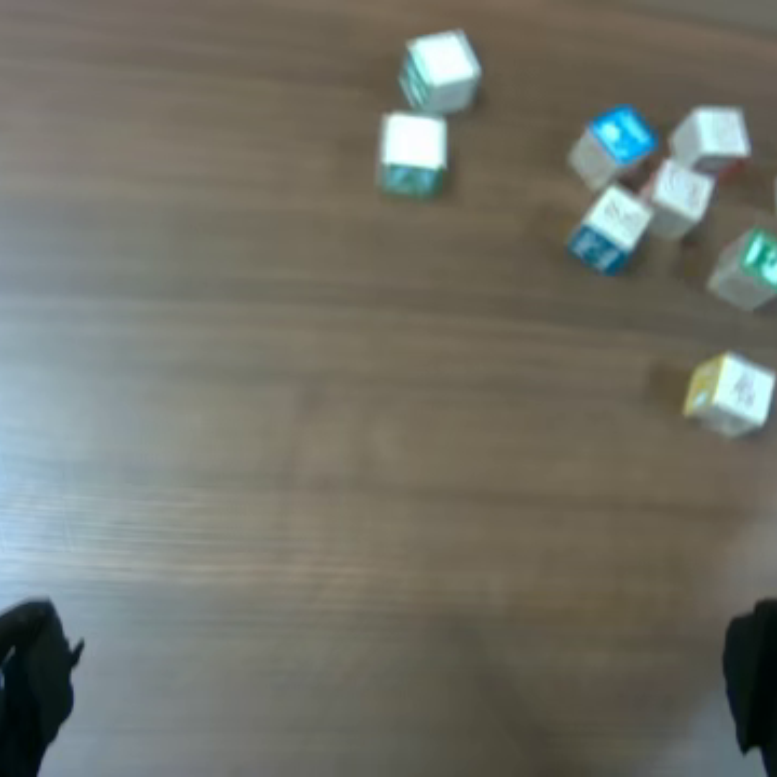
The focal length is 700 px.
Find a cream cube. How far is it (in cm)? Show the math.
Location: (439, 76)
Edges: (400, 72), (480, 72)
Span in the image = 480 - 400 = 80 px
Real span ~ 4.6 cm
Depth = focal length * real span / span in the image = 700 * 4.6 / 80 = 40.2 cm
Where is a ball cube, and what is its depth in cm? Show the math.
Location: (756, 268)
Edges: (733, 305), (773, 239)
Span in the image = sqrt((773 - 733)**2 + (305 - 239)**2) = 77 px
Real span ~ 4.2 cm
Depth = focal length * real span / span in the image = 700 * 4.2 / 77 = 38.2 cm
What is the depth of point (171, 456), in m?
0.339
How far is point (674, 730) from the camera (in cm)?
33.9
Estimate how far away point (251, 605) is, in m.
0.325
